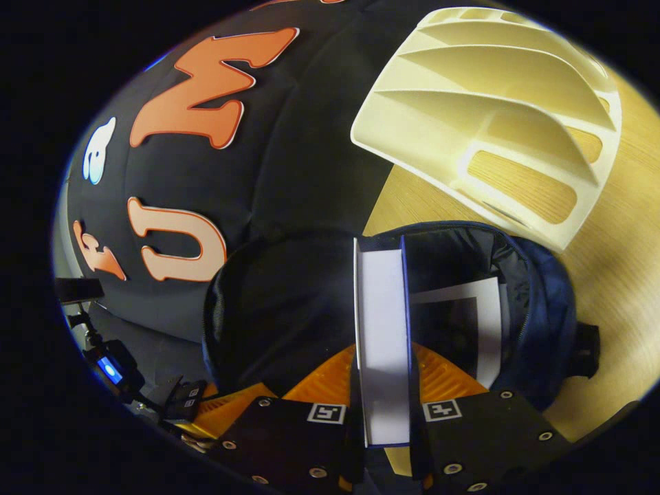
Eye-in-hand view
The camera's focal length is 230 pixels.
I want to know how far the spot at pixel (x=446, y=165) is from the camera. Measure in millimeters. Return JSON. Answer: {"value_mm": 264}
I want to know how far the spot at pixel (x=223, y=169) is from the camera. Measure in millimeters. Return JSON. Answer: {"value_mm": 404}
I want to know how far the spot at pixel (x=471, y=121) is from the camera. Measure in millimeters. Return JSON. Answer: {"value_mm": 212}
